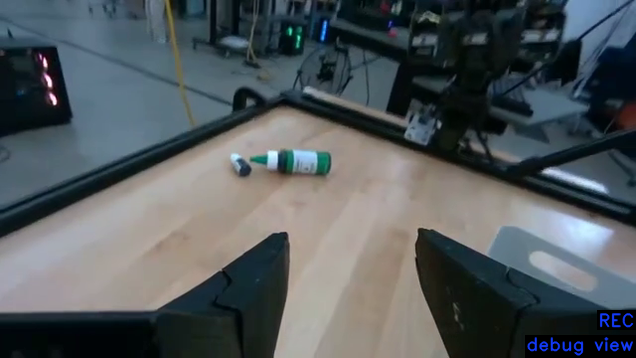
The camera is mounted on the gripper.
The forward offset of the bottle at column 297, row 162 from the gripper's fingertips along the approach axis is 14.3 inches.
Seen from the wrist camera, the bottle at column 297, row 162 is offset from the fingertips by 1.8 inches to the left.
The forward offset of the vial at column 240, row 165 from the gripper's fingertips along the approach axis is 13.6 inches.
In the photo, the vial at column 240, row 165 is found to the left of the gripper.
